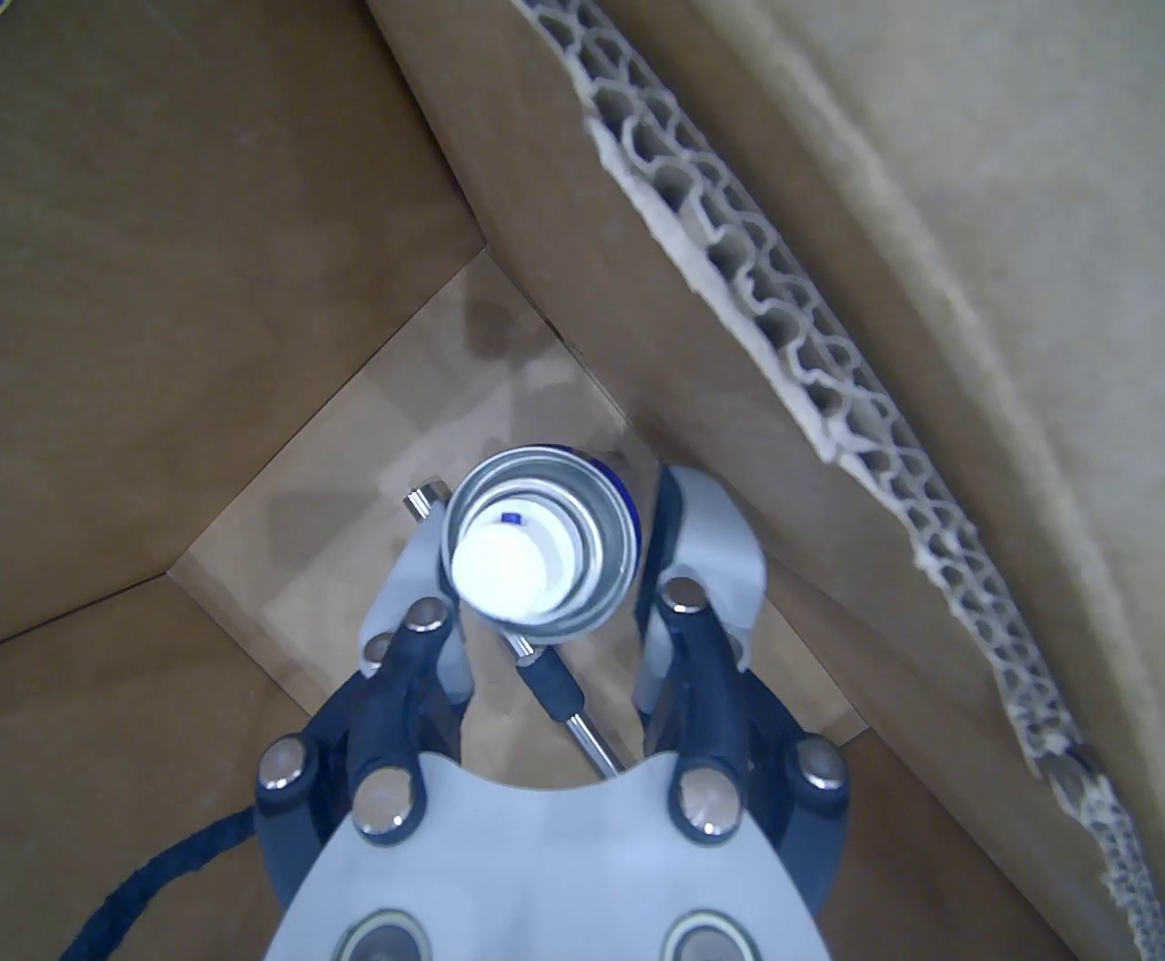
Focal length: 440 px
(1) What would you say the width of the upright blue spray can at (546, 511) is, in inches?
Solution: approximately 1.8 inches
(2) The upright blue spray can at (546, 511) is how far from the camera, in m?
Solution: approximately 0.093 metres
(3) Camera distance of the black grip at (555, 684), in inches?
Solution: approximately 7.5 inches
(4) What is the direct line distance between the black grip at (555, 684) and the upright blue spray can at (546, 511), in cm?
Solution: approximately 12.7 centimetres
